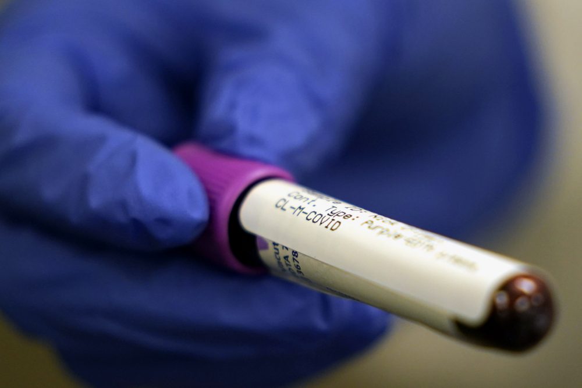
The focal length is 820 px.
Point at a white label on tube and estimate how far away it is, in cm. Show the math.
Location: (379, 249)
Opposite edges: (244, 200), (493, 291)
Size in the image = √((493 - 244)² + (291 - 200)²) = 265 px
Real size ≈ 3.9 cm
Distance from the camera = focal length × real size / size in the image = 820 × 3.9 / 265 = 12.1 cm
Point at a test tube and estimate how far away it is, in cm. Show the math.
Location: (367, 256)
Opposite edges: (175, 152), (550, 323)
Size in the image = √((550 - 175)² + (323 - 152)²) = 412 px
Real size ≈ 6.2 cm
Distance from the camera = focal length × real size / size in the image = 820 × 6.2 / 412 = 12.3 cm
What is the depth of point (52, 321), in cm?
16.7
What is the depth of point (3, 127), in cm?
16.6
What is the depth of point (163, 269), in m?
0.167
